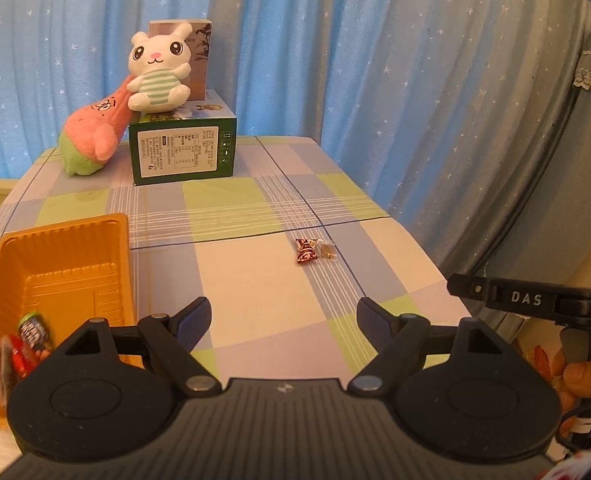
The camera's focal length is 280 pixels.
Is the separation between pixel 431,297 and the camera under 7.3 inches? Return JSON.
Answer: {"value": false}
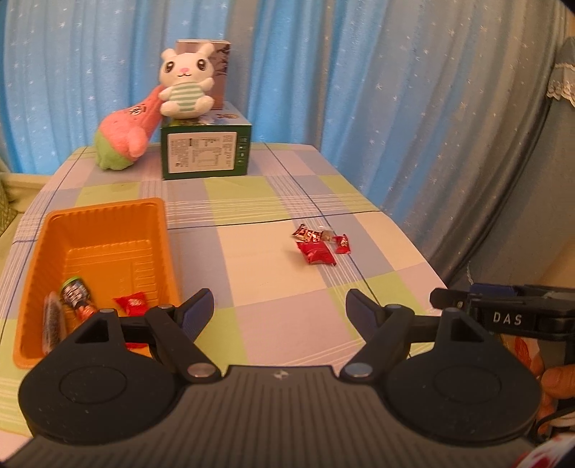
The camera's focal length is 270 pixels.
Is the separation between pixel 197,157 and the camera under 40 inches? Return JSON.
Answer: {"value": true}
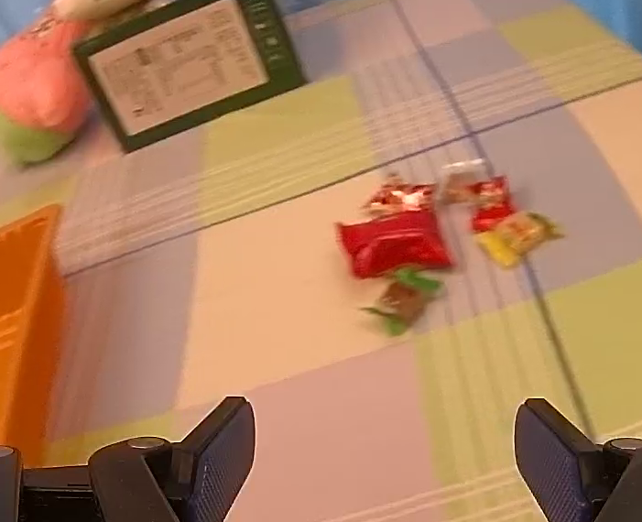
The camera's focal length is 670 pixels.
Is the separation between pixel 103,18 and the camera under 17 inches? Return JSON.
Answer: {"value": false}
